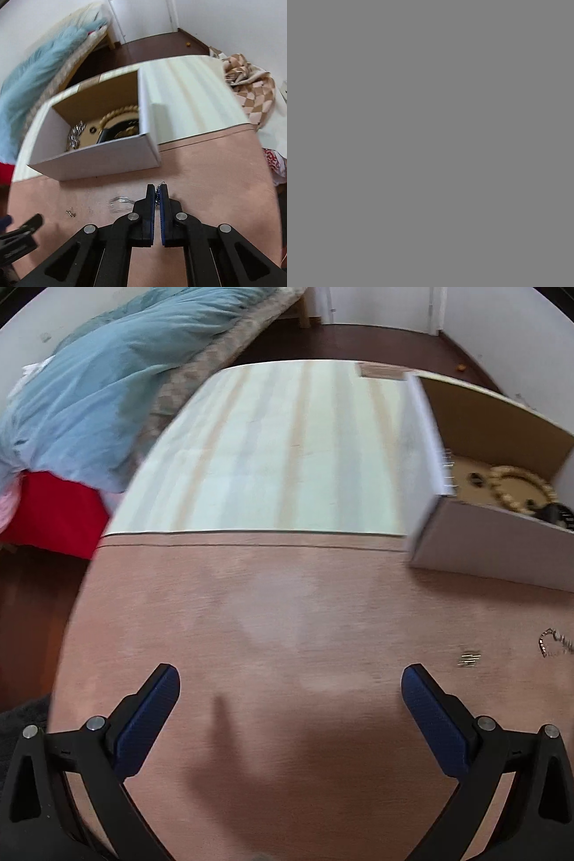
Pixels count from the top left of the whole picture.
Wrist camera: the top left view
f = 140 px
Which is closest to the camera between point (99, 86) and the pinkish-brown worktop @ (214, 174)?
The pinkish-brown worktop @ (214, 174).
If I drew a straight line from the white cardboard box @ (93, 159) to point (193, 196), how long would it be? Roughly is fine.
12 cm.
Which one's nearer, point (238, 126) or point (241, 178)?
Point (241, 178).
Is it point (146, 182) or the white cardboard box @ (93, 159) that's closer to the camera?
The white cardboard box @ (93, 159).
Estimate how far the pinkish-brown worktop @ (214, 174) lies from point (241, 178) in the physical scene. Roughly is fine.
4 cm.
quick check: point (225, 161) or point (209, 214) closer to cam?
Point (209, 214).
